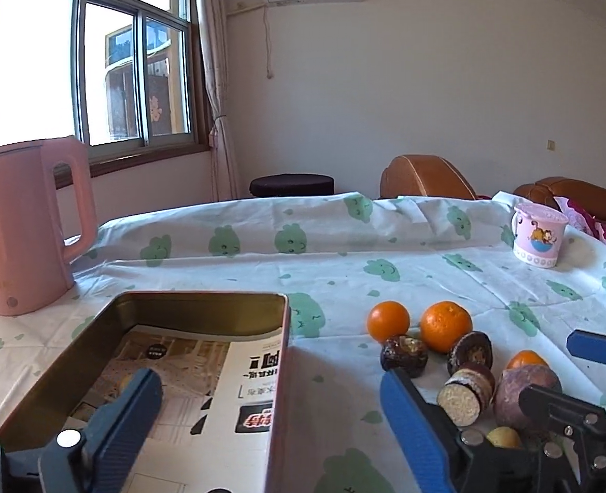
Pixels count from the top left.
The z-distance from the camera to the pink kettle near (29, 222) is 277 millimetres.
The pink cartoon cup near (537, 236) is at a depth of 397 millimetres.
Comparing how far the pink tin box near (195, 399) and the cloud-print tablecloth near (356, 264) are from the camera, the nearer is the pink tin box.
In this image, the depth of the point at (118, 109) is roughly 1427 millimetres.
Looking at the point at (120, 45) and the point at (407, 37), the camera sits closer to the point at (120, 45).
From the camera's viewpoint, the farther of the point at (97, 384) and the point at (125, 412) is the point at (97, 384).
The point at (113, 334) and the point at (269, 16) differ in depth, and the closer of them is the point at (113, 334).
